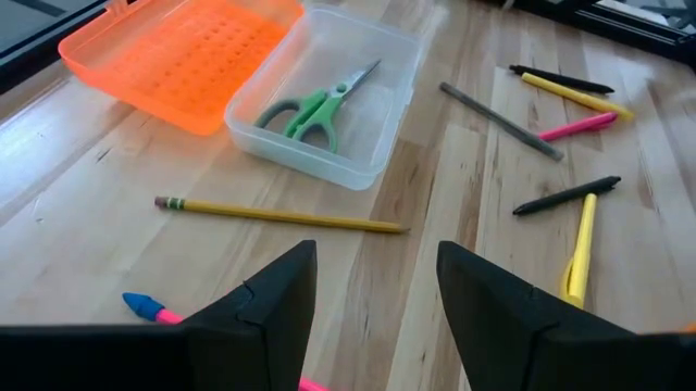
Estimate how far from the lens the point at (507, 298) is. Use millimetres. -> about 69 millimetres
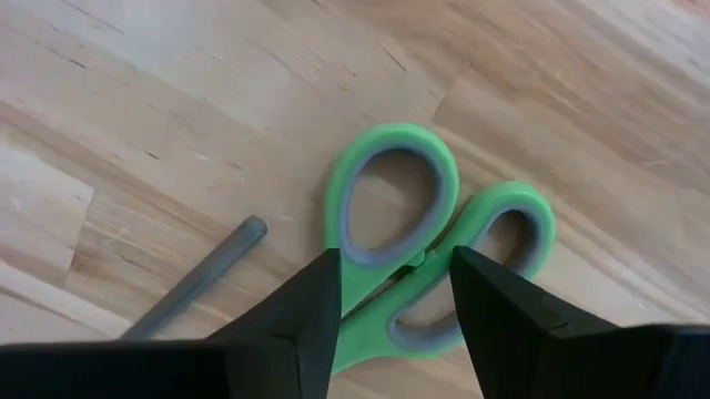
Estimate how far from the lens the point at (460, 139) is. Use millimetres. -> about 113 millimetres
